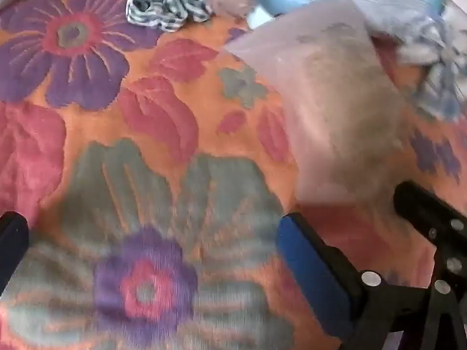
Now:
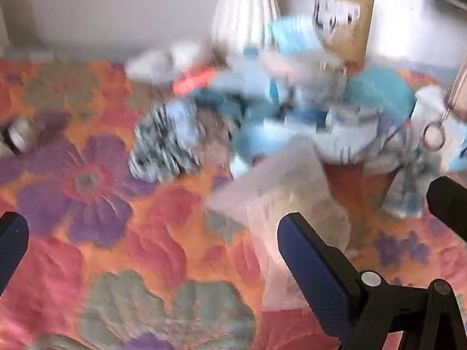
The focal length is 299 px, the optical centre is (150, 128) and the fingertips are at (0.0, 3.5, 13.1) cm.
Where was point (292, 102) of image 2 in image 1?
out of view
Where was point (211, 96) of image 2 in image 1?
out of view
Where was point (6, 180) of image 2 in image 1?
out of view
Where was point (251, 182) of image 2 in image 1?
[283, 30]
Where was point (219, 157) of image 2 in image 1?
[237, 3]
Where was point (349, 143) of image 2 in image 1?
[392, 13]
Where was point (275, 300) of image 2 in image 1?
[313, 187]
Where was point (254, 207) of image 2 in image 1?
[288, 59]
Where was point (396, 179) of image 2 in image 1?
[433, 74]
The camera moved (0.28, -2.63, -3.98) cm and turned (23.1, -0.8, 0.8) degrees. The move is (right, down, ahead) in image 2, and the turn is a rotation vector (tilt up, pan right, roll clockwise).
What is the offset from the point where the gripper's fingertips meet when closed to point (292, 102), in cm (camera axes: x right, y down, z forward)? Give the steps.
Same point in image 1: out of view, so can't triangulate
Depth: about 23.4 cm
Right of the camera: about 12.2 cm
Down from the camera: about -2.2 cm
From the fingertips = (right, down, depth) - fingertips = (12.2, -2.2, 23.4) - (0.0, 3.5, 13.1) = (12.2, -5.7, 10.3) cm
If I closed now, would that point be between the fingertips? no
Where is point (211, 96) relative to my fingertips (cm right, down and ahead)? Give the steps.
Same point in image 1: out of view, so can't triangulate
Depth: about 24.5 cm
Right of the camera = (x - centre x) * depth / focal length = (211 - 150) * 24.5 / 299 = 5.0 cm
Down from the camera = (y - centre y) * depth / focal length = (96 - 128) * 24.5 / 299 = -2.6 cm
From the fingertips = (right, down, depth) - fingertips = (5.0, -2.6, 24.5) - (0.0, 3.5, 13.1) = (5.0, -6.1, 11.4) cm
If I closed now, would that point be between the fingertips? no
